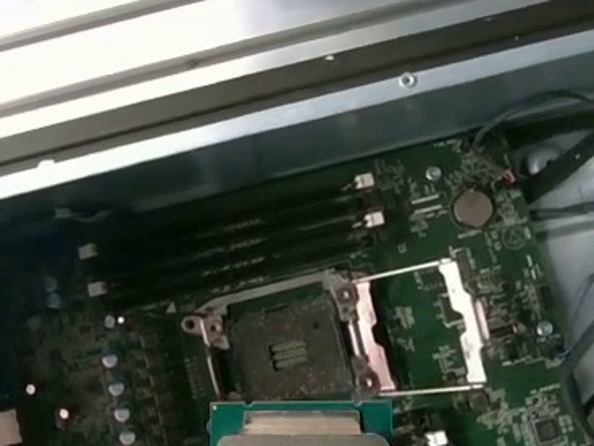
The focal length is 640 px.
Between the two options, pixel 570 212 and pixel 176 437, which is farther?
pixel 570 212

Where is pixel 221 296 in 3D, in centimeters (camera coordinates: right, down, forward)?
(-4.0, 3.9, 33.9)

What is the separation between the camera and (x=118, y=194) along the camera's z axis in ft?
1.008

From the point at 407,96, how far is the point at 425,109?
0.075 meters

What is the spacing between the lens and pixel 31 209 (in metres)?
0.278

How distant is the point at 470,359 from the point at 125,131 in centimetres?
21.6

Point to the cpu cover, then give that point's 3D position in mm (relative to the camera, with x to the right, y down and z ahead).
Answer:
[438, 323], at (74, 54, 343)

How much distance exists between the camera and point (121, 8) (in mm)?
381

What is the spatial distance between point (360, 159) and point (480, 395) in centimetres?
14.0

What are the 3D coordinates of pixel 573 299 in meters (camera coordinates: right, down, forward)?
(0.152, 0.042, 0.359)

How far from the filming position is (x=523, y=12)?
8.03 inches

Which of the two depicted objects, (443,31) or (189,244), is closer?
(443,31)

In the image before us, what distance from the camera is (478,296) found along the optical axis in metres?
0.344

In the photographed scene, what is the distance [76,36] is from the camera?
37.9cm

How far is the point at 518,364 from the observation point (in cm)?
34.2

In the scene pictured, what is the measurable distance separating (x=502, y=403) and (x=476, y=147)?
5.29 inches

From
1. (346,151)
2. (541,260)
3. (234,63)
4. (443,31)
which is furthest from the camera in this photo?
(234,63)

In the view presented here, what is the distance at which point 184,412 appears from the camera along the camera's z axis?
13.08 inches
